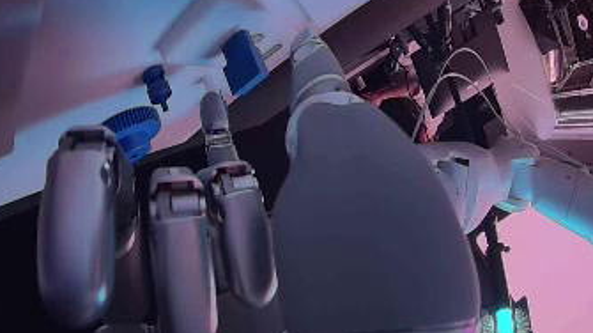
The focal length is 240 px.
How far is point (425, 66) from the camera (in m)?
1.14
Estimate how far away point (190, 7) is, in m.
0.10
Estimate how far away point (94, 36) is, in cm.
7.7
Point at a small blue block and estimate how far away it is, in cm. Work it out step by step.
Pixel: (245, 66)
Opposite edges: (225, 70), (258, 54)
Apparent span = sqrt((258 - 225)^2 + (70 - 54)^2) = 37 px
Physical span ≈ 2.1 cm
Depth = focal length * physical span / apparent span = 240 * 2.1 / 37 = 13.6 cm
